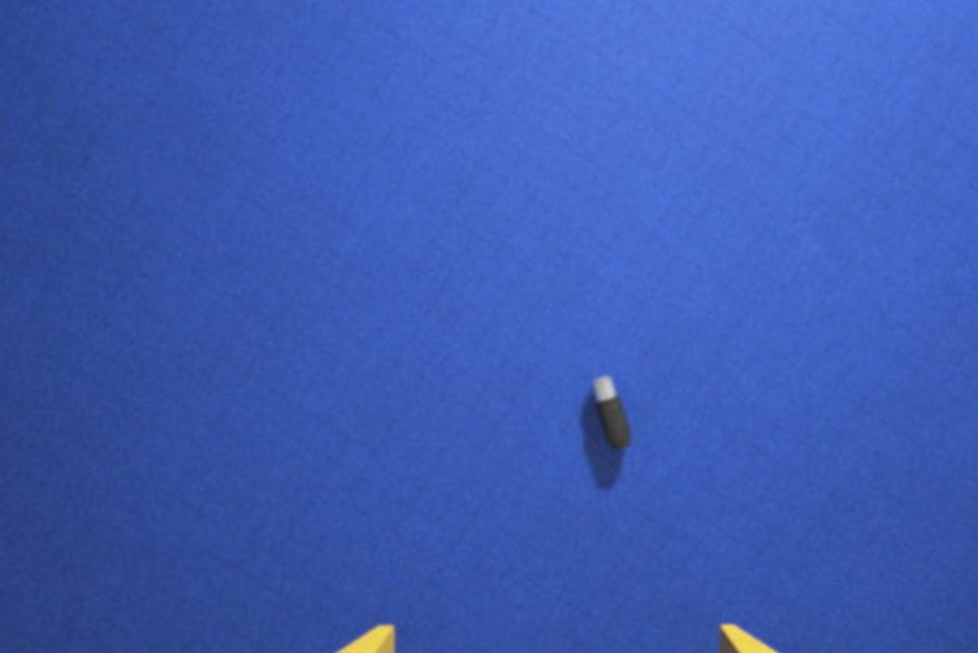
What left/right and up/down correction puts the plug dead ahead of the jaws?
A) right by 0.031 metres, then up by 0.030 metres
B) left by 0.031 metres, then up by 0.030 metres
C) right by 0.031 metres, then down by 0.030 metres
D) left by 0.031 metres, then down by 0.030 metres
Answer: A
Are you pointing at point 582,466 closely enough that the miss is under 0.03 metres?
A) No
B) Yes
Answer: B
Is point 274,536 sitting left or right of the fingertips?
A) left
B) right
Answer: A
